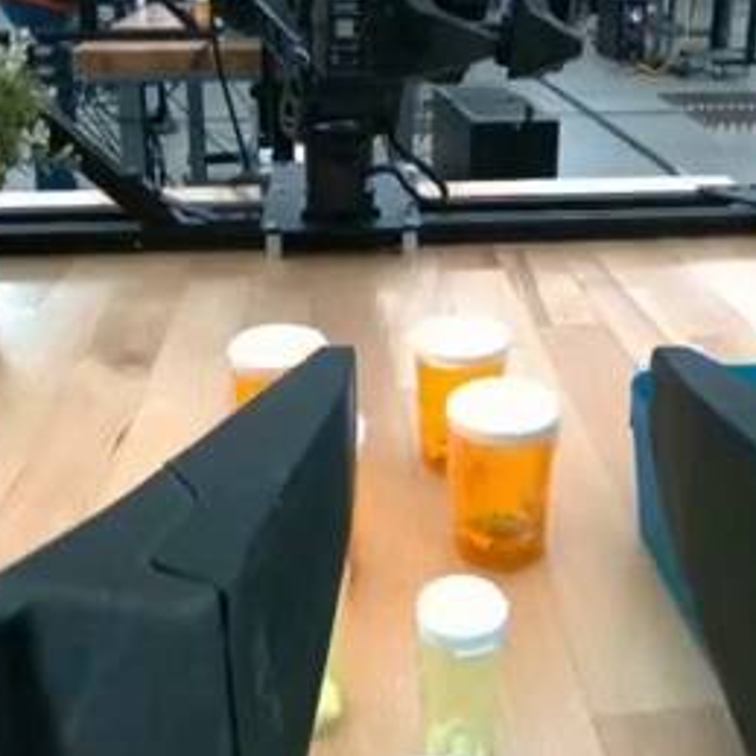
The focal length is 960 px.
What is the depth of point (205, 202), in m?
0.802
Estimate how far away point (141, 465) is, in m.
0.462
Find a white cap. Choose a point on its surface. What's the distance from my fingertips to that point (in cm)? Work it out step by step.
Where the fingertips would meet: at (513, 403), depth ≈ 10.9 cm
White cap: at (459, 602), depth ≈ 28.1 cm
Forward = object depth - fingertip depth = 28.1 - 10.9 = 17.2 cm
Right of the fingertips ≈ 0.1 cm
Down from the fingertips ≈ 8.8 cm
Distance = sqrt(forward^2 + right^2 + down^2) = sqrt(17.2^2 + 0.1^2 + 8.8^2) = 19.3 cm
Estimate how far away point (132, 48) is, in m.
1.864
